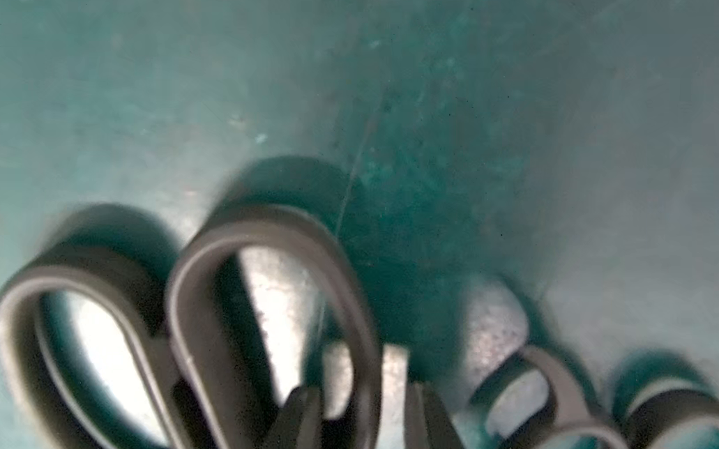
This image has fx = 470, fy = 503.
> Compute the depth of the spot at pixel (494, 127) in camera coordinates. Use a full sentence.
The estimated depth of the spot at pixel (494, 127) from the camera is 8.2 cm.
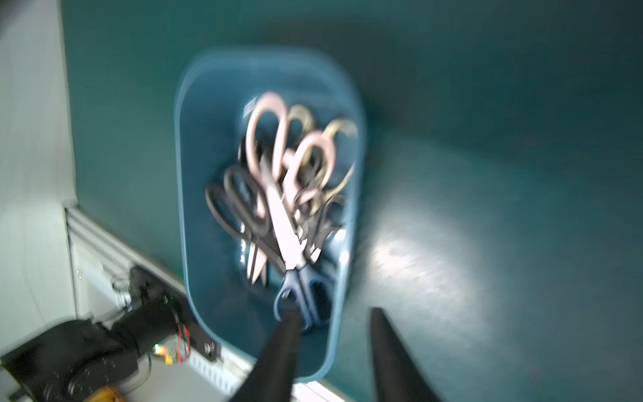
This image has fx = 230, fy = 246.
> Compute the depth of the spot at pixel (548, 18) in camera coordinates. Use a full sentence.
The estimated depth of the spot at pixel (548, 18) from the camera is 14.4 cm.
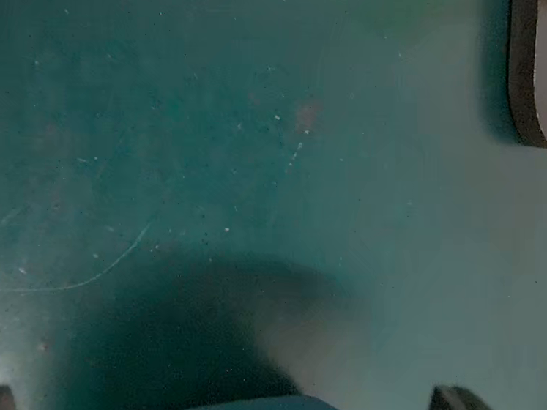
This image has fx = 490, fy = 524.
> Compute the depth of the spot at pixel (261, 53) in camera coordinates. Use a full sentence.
The estimated depth of the spot at pixel (261, 53) from the camera is 22.2 cm.
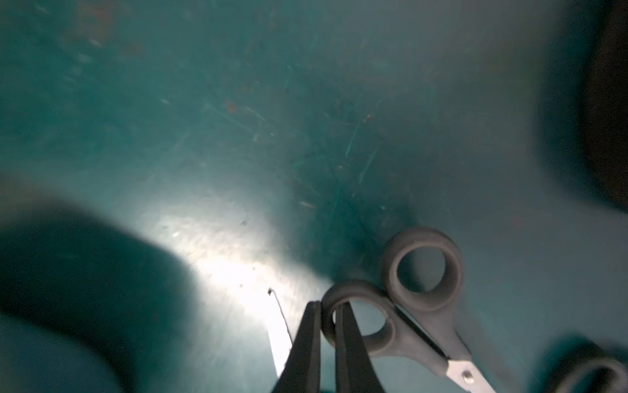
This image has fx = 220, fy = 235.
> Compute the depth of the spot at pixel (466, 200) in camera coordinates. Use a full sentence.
The estimated depth of the spot at pixel (466, 200) from the camera is 10.6 cm.
